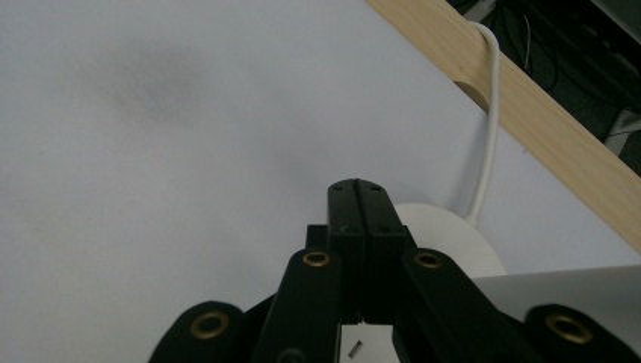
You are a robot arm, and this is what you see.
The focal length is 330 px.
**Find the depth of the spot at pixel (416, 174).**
21.1 centimetres

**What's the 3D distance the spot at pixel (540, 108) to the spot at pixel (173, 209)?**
30.5 centimetres

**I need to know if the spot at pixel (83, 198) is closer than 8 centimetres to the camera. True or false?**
false

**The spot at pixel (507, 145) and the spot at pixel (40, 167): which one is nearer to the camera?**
the spot at pixel (40, 167)

